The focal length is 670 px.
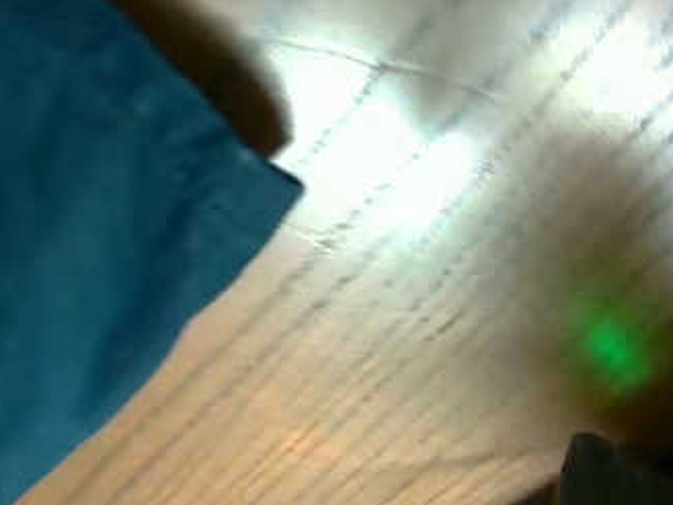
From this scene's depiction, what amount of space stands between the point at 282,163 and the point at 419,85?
0.029m

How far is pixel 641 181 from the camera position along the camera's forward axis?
138mm

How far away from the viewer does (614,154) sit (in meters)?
0.133

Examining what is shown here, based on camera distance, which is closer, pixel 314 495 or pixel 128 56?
pixel 128 56

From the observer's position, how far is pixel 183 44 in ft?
0.365

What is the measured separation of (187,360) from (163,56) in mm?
76

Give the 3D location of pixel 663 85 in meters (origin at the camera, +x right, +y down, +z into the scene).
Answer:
(0.056, -0.029, 0.126)

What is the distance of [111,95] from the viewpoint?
11.5 centimetres

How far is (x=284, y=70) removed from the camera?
116 mm

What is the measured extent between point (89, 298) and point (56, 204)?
2.4cm

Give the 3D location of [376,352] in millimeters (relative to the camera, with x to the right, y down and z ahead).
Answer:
(9, 23, 161)

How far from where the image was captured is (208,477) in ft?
0.618

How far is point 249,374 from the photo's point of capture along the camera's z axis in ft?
0.536

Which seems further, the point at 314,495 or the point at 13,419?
the point at 314,495

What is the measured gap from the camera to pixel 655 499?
82 mm

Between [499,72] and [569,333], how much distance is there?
2.72 inches

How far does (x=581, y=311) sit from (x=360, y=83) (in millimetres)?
76

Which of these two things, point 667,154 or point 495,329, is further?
point 495,329

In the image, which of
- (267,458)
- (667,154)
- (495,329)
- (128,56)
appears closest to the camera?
(128,56)

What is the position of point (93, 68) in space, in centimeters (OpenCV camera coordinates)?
(-4.3, -3.2, 11.1)

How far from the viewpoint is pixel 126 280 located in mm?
138

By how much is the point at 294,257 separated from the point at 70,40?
0.062 meters

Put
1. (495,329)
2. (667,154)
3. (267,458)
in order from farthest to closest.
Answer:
(267,458), (495,329), (667,154)
